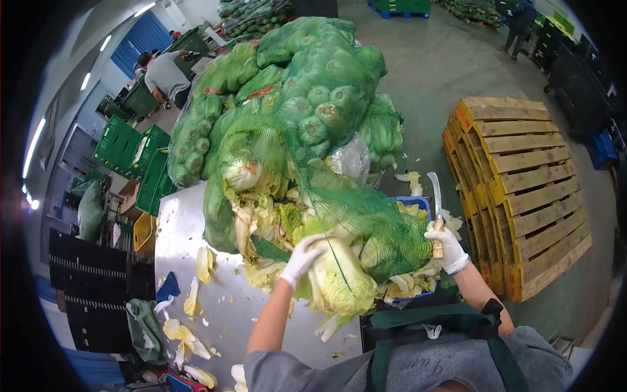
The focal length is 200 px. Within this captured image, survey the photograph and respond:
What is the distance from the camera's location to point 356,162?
76.6 centimetres

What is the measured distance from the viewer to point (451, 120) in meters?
1.133

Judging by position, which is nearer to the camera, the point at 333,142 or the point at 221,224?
the point at 221,224

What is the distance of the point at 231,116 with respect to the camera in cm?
102.7

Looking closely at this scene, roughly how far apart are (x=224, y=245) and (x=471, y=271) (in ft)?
2.394

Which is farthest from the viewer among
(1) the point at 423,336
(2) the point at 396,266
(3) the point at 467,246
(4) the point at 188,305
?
(3) the point at 467,246

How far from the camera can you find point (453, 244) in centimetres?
33.1

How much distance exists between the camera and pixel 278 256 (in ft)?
1.829

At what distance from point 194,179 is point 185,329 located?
2.771 ft

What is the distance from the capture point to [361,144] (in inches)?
31.61

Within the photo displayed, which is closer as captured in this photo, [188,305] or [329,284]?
[329,284]

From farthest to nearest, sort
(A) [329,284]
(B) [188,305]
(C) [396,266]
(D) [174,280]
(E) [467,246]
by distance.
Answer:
(E) [467,246]
(D) [174,280]
(B) [188,305]
(C) [396,266]
(A) [329,284]

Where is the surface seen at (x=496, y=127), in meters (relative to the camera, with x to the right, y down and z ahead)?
(1.000, -0.428, 0.814)

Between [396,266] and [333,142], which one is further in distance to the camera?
[333,142]

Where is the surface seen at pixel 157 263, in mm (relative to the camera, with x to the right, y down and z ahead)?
(-992, 372, 801)

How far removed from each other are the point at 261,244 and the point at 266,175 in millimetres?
204

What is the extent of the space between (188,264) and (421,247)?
0.960 metres

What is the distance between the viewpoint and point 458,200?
1334mm

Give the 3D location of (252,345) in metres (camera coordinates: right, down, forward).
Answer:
(-0.154, 0.297, 0.308)

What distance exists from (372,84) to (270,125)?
53.2 cm

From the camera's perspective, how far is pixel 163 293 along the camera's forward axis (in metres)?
0.716

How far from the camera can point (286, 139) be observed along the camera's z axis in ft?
1.849

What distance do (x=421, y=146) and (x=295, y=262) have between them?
1527mm
